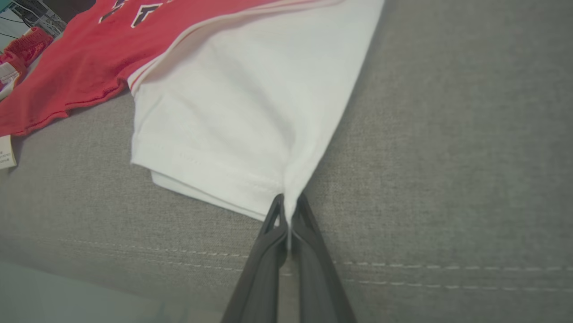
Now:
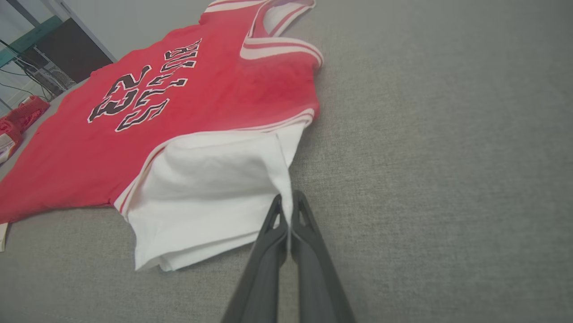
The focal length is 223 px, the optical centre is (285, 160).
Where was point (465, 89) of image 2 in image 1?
out of view
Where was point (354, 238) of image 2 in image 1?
[493, 110]
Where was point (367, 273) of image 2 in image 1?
[519, 150]
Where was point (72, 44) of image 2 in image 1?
out of view
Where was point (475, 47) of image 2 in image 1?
out of view
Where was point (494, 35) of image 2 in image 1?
out of view
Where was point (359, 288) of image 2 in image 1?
[508, 169]
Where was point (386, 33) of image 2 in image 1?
out of view
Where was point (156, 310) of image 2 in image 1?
[206, 218]
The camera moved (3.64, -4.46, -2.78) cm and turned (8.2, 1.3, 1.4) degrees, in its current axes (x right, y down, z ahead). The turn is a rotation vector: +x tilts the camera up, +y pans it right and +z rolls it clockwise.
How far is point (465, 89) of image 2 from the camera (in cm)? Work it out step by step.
Match in image 1: out of view, so can't triangulate
Depth ≈ 12.1 cm
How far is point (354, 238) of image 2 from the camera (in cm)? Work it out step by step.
Match in image 1: (493, 110)
Lens distortion: too large to triangulate
Depth ≈ 10.4 cm
